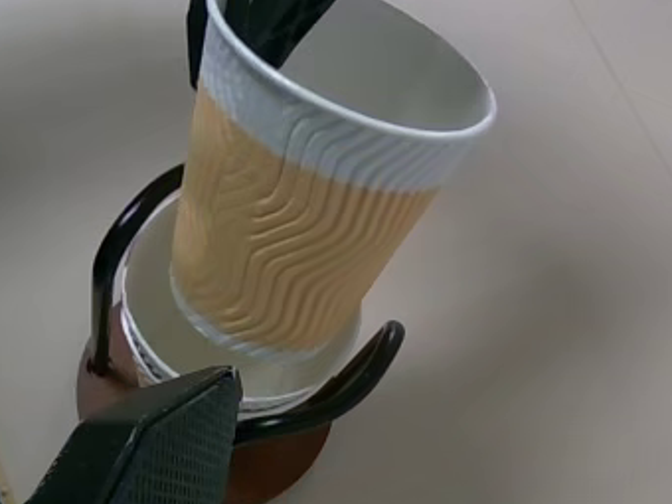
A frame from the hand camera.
estimated depth of pixel 113,394	0.331 m
true distance pixel 382,242 to the held cup near 311,210	0.026 m
depth reading for the held cup near 311,210	0.196 m
more distant of pixel 307,34 / pixel 582,331	pixel 582,331
farther from lens, pixel 382,242 or pixel 246,78	pixel 382,242
